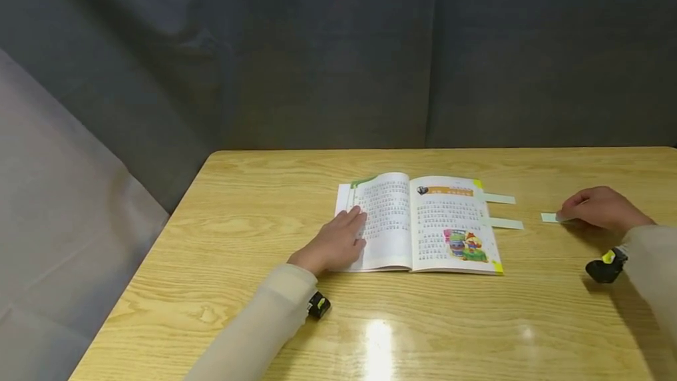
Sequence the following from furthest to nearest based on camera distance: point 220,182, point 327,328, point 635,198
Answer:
1. point 220,182
2. point 635,198
3. point 327,328

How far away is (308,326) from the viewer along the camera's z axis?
486 mm

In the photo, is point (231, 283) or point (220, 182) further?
point (220, 182)

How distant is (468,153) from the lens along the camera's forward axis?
2.167ft

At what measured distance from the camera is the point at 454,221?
0.53 meters

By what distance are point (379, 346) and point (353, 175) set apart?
356mm

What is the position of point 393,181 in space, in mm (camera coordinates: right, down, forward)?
(104, -19, 603)

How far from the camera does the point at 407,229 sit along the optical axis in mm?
534

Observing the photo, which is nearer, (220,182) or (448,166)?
(448,166)

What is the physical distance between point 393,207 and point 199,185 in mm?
442

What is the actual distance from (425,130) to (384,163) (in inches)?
4.47

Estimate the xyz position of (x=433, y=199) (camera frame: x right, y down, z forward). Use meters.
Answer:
(0.170, 0.018, 0.569)

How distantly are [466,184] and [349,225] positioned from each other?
239 millimetres

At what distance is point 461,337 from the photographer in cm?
43.2

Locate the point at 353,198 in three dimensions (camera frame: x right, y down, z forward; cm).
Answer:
(3.0, 1.6, 63.2)

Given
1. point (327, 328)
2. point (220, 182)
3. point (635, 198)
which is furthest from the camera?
point (220, 182)

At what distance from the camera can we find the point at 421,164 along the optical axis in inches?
25.88

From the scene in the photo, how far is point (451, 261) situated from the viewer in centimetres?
48.7

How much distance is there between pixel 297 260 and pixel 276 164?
35.0 centimetres

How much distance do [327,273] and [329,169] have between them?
0.862ft

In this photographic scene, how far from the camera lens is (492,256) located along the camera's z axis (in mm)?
485

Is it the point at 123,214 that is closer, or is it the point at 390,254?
the point at 390,254

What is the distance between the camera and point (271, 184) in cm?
71.2
